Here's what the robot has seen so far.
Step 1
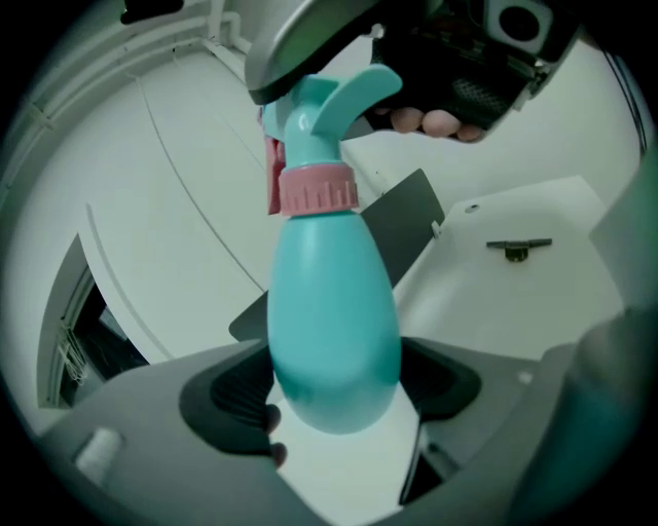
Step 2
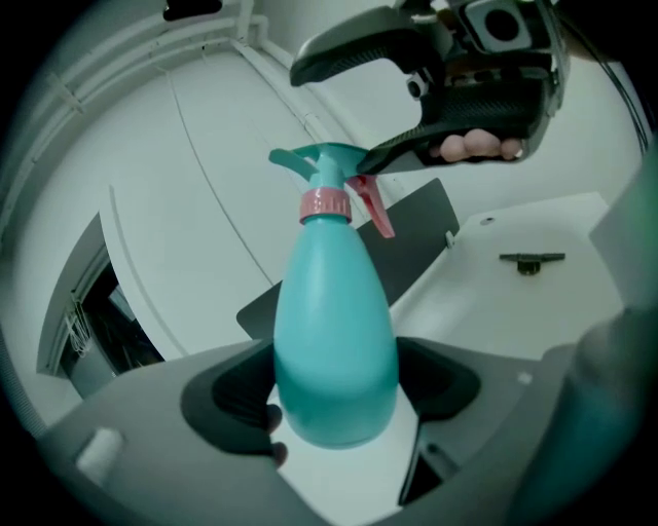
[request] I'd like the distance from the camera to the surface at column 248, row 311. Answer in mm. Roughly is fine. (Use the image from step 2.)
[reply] 303 mm.
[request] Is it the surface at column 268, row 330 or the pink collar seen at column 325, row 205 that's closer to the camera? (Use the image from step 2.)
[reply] Looks like the pink collar seen at column 325, row 205.
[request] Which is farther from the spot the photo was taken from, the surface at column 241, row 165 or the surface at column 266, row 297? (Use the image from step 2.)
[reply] The surface at column 241, row 165 is the farther one.
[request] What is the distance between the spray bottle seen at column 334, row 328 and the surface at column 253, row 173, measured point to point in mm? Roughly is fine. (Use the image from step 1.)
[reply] Close to 674 mm.
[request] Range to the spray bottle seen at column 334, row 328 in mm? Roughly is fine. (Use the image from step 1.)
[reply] 50 mm from the camera.
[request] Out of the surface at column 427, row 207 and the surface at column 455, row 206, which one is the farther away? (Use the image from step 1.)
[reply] The more distant is the surface at column 455, row 206.
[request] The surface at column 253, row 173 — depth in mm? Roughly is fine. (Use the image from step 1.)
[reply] About 521 mm.
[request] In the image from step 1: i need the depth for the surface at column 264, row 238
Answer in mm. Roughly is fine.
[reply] Close to 541 mm.
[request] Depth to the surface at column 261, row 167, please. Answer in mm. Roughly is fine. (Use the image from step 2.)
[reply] Estimated at 541 mm.
